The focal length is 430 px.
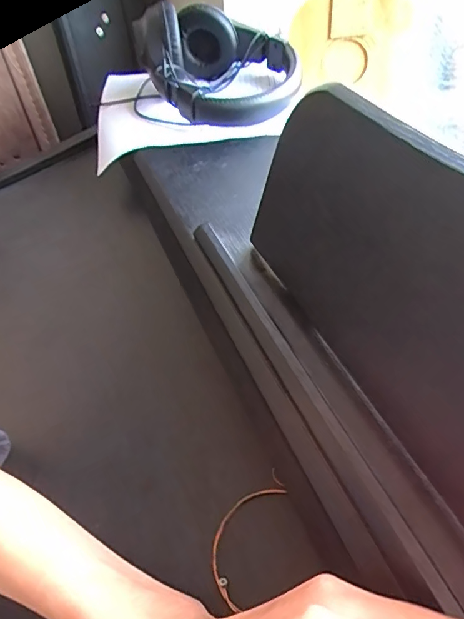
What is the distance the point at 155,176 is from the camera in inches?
17.18

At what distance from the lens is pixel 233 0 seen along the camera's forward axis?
643 mm

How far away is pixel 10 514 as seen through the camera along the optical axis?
0.856 feet

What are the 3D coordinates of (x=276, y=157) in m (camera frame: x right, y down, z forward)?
(0.030, -0.103, 0.296)

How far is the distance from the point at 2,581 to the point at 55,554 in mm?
30

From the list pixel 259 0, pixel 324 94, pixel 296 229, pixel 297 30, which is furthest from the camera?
pixel 259 0

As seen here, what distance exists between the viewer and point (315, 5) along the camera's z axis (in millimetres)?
544

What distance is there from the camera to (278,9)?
737 mm

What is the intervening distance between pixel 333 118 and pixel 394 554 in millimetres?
224

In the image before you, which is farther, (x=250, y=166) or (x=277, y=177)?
(x=250, y=166)

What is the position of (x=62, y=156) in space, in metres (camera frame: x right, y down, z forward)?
(-0.237, -0.213, 0.599)

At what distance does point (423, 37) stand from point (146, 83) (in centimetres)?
35.7

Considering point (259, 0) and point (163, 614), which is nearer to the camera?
point (163, 614)

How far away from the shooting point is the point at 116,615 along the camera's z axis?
0.660 feet

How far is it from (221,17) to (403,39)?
22.8 cm

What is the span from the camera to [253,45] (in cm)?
54.5

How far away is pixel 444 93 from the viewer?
59.7 cm

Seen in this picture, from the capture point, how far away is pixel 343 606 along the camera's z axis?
16.2 centimetres

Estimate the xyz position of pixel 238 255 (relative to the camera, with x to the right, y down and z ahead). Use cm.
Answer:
(0.5, -4.2, 33.8)

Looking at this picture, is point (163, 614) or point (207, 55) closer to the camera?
point (163, 614)

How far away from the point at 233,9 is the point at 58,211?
401 millimetres

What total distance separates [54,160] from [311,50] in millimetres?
371

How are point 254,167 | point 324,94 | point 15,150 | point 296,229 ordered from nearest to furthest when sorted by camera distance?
point 324,94
point 296,229
point 254,167
point 15,150
